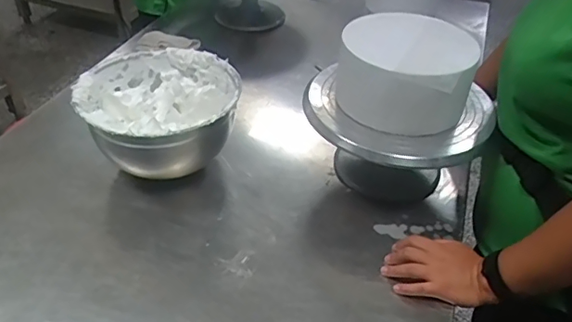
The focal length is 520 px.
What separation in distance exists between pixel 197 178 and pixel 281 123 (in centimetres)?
20.0

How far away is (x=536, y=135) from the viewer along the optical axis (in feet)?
2.18

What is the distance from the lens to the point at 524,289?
2.095 feet

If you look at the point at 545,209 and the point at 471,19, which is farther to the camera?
the point at 471,19

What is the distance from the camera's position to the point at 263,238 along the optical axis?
74.3 cm

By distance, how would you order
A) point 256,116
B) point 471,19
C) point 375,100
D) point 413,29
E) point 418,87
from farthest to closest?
point 471,19, point 256,116, point 413,29, point 375,100, point 418,87

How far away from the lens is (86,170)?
845 mm

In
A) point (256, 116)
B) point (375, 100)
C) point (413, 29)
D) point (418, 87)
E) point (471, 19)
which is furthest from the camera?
point (471, 19)

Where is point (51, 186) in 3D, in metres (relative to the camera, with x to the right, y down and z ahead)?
(-0.362, 0.040, 0.801)

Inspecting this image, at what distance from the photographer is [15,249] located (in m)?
0.71

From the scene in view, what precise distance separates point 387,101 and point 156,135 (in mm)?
315

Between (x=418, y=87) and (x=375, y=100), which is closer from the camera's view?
(x=418, y=87)

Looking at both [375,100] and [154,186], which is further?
[154,186]

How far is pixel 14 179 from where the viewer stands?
2.653ft

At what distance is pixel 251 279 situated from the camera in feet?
2.27

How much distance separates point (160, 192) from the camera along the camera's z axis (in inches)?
32.15

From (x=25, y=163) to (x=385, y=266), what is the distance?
0.58 m

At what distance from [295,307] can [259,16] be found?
0.75 metres

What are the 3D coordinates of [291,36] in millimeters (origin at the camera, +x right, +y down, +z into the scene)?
(12, -269, 1126)

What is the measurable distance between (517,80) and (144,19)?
1088mm

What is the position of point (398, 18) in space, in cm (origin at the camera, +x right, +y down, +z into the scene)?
(17.4, -22.1, 80.4)

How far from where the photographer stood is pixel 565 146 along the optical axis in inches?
25.25

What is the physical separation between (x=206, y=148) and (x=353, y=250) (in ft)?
0.90
